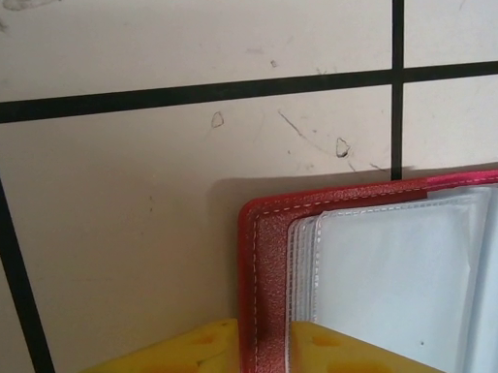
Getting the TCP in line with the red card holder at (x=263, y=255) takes 0.0cm to the left and 1.6cm up.
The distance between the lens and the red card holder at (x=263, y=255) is 9.8cm.
